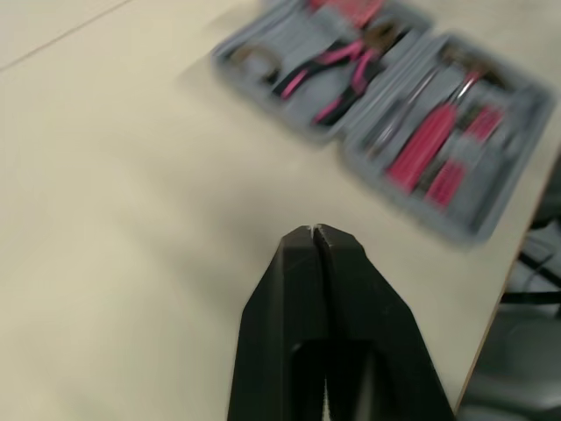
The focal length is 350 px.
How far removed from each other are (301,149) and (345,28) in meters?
0.142

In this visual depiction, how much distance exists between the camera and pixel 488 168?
268mm

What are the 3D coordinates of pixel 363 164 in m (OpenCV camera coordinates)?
(0.057, -0.031, 0.242)

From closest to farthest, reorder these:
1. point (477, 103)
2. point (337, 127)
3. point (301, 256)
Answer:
point (301, 256) < point (337, 127) < point (477, 103)

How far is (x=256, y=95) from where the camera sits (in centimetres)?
26.0

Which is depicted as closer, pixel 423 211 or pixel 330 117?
pixel 423 211

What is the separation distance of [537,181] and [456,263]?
11.9cm

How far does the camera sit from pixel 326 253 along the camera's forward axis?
0.077 m

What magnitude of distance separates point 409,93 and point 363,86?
41mm

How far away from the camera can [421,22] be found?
331 millimetres

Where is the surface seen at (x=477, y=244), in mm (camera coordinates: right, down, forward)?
(135, 25, 237)

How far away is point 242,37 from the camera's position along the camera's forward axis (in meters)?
0.285

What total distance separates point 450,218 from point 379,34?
0.600 ft

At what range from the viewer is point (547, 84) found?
33.8 centimetres

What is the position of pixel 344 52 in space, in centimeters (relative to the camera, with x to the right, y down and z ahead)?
(5.5, -13.5, 29.6)

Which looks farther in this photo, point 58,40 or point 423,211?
point 58,40

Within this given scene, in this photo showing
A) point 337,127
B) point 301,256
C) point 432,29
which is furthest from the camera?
point 432,29

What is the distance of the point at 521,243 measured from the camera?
25.0 centimetres

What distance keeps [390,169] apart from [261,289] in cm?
20.1

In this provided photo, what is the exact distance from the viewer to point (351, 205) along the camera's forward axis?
0.241 metres

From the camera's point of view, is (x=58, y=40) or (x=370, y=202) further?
(x=58, y=40)

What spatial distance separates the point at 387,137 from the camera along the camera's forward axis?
26.7cm

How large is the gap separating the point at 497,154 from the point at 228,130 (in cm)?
21.4
